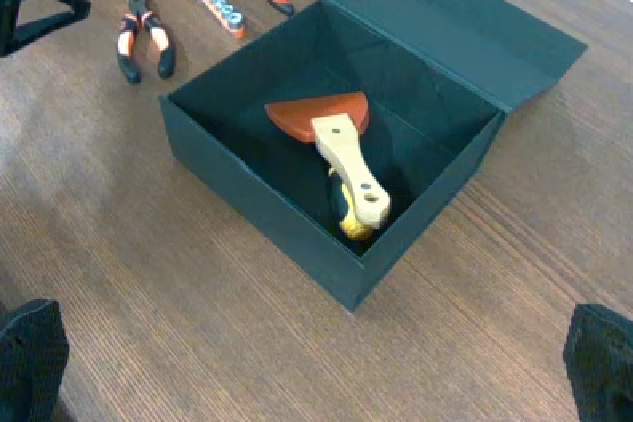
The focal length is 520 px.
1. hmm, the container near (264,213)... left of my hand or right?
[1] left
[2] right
[1]
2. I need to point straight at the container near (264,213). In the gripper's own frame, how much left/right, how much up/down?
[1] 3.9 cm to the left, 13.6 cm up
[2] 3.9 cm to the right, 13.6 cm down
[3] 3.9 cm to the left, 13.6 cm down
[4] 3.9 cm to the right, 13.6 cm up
[3]
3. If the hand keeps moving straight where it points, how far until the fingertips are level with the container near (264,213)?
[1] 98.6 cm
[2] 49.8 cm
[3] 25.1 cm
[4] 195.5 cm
[3]
